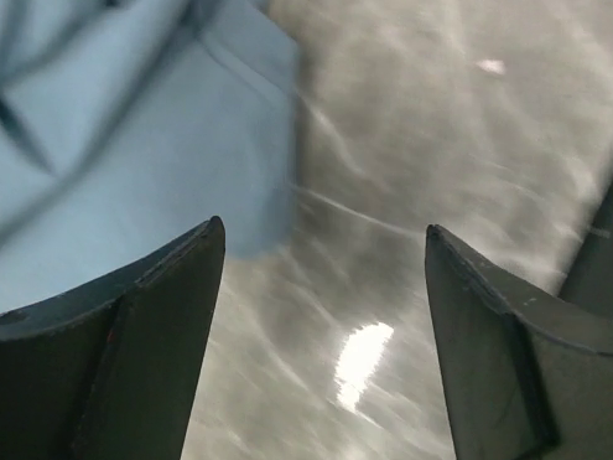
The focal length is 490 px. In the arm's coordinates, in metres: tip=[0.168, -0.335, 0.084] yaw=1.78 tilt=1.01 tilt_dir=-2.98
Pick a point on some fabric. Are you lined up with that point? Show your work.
Fabric: pixel (119, 68)
Where the gripper would land if it went straight down: (318, 235)
Error right in the image ≈ -0.075 m
Error up in the image ≈ 0.060 m
Image right, in the arm's axes = (cos(yaw), sin(yaw)) = (cos(1.78), sin(1.78)) = (-0.208, 0.978)
Image up, in the arm's axes = (-sin(yaw), cos(yaw)) = (-0.978, -0.208)
Move = error right * image right + error up * image up = -0.075 * (-0.208, 0.978) + 0.060 * (-0.978, -0.208) = (-0.043, -0.086) m
Target = tip + move = (0.168, -0.335) + (-0.043, -0.086) = (0.125, -0.421) m
Length of the move = sqrt((-0.043)^2 + (-0.086)^2) = 0.096 m
Lined up (within 0.02 m)? 0.096 >= 0.02, so no
